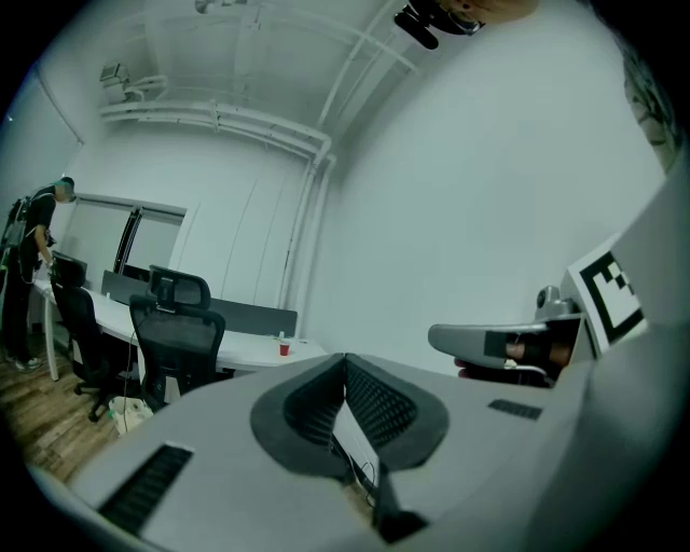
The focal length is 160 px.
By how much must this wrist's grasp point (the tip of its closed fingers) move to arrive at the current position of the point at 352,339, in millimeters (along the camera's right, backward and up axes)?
(51, -970, -388)

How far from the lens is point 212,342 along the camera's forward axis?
1.939 feet

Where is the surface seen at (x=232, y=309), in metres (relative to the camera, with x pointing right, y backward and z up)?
(-0.920, -1.190, -0.289)

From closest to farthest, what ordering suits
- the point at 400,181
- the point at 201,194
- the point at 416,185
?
the point at 416,185 → the point at 400,181 → the point at 201,194

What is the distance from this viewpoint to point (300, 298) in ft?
4.915

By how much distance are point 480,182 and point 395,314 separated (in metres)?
0.700

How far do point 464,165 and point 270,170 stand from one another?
1827 millimetres

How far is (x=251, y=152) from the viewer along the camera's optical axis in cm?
147.3

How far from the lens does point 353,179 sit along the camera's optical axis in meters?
1.688

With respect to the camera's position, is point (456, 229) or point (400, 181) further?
point (400, 181)

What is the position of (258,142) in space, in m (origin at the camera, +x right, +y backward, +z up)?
(-1.025, -1.516, 1.599)

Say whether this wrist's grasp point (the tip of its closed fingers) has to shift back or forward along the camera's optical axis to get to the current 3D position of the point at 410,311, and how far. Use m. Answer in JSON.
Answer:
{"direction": "forward", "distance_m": 0.598}

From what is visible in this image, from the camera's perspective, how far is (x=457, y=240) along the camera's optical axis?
0.561m

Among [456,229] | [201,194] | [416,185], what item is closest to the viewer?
[456,229]

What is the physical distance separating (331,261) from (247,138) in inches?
72.58

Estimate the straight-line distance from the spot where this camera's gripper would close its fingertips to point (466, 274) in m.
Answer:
0.594

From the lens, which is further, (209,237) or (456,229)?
(209,237)

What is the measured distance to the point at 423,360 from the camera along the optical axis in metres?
0.580

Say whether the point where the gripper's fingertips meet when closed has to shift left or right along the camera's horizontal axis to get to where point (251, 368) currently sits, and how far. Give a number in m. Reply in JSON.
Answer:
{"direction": "left", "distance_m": 0.485}

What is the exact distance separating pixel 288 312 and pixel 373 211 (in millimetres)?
1100

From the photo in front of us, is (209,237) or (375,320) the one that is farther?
(209,237)

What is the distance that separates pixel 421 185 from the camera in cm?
78.4

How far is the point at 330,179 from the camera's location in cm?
192.6

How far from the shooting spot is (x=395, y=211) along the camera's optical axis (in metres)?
0.948

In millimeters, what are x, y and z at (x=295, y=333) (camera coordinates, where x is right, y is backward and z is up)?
(-431, -1408, -533)

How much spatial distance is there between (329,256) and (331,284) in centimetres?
35.7

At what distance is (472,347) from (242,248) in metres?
1.683
